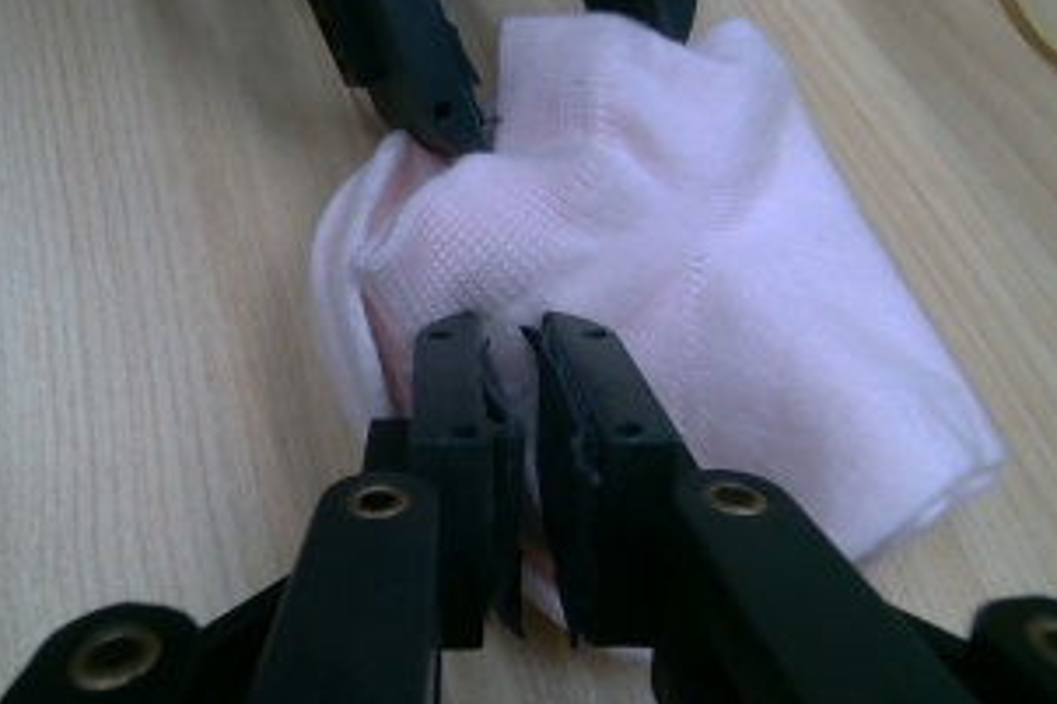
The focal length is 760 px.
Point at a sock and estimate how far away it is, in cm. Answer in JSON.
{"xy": [698, 257], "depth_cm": 9.1}
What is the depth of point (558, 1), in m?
0.157
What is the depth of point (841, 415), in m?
0.084
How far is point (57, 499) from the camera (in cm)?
10.6
